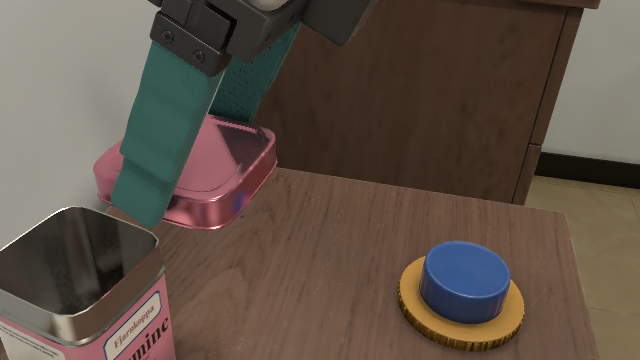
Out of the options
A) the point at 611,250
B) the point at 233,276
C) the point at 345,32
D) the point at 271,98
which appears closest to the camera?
the point at 345,32

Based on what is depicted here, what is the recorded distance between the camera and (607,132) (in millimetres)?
1981

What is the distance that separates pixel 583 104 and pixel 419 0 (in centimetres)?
142.1

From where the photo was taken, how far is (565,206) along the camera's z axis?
1.959 metres

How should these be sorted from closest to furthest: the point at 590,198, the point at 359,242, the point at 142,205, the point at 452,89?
the point at 142,205
the point at 359,242
the point at 452,89
the point at 590,198

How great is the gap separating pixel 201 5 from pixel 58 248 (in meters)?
0.227

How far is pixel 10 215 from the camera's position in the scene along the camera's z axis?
1.401 ft

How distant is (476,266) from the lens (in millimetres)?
446

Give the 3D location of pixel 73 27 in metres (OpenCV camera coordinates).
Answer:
(-0.194, -0.120, 0.467)

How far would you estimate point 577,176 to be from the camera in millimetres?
2079

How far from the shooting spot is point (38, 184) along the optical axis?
454 millimetres

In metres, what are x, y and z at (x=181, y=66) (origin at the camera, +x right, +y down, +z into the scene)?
(-0.050, -0.041, 0.214)

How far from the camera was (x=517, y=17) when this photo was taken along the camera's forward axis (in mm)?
717

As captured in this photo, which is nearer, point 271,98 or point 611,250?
point 271,98

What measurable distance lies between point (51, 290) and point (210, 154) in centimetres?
15.0

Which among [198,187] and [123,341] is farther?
[123,341]

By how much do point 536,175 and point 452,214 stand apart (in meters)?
1.676

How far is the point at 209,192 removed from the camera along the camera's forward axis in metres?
0.280

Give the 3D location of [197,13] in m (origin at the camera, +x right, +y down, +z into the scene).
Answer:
(-0.042, -0.057, 0.201)

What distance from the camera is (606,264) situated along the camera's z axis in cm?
172.9

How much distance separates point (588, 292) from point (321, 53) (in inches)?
47.68

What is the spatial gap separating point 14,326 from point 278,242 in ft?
0.779
